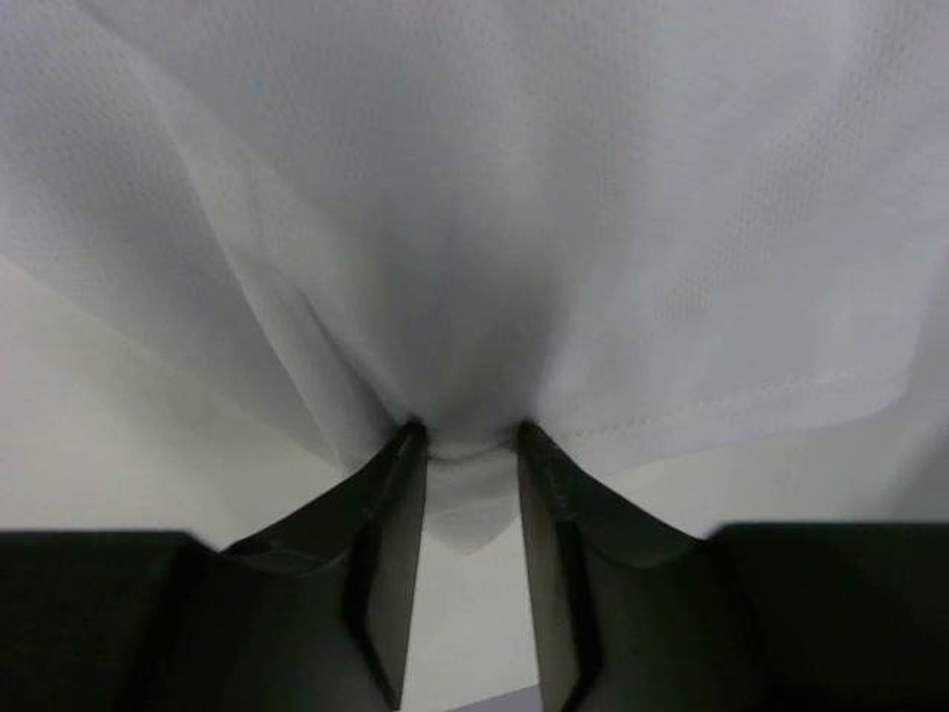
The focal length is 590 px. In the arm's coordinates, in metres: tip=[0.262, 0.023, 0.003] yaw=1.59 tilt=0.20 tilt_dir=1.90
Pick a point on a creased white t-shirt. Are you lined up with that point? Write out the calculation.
Creased white t-shirt: pixel (644, 229)
Going straight down, the gripper lands at: (468, 433)
Error right in the image ≈ 0.037 m
Error up in the image ≈ 0.054 m
Image right, in the arm's axes = (cos(yaw), sin(yaw)) = (cos(1.59), sin(1.59)) = (-0.019, 1.000)
Image up, in the arm's axes = (-sin(yaw), cos(yaw)) = (-1.000, -0.019)
Move = error right * image right + error up * image up = 0.037 * (-0.019, 1.000) + 0.054 * (-1.000, -0.019) = (-0.055, 0.036) m
Goal = tip + move = (0.262, 0.023) + (-0.055, 0.036) = (0.207, 0.059) m
Length of the move = sqrt((-0.055)^2 + 0.036^2) = 0.066 m
Lined up (within 0.02 m)? 0.066 >= 0.02, so no
